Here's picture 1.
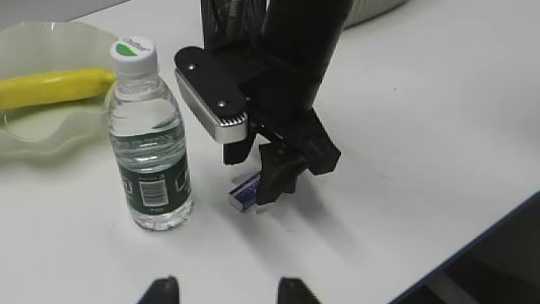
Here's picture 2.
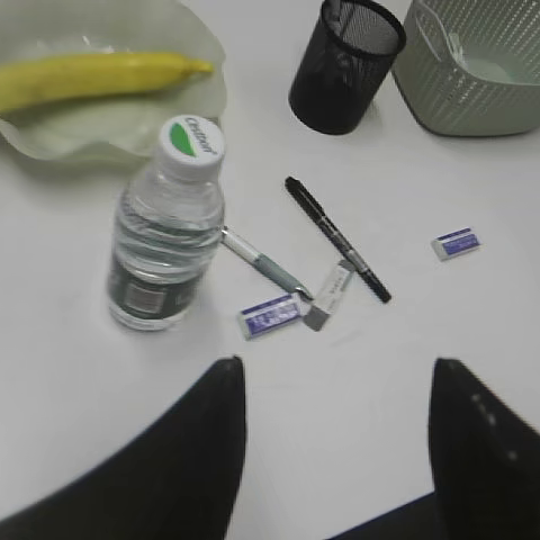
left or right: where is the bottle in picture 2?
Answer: Left.
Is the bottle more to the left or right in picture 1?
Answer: Left.
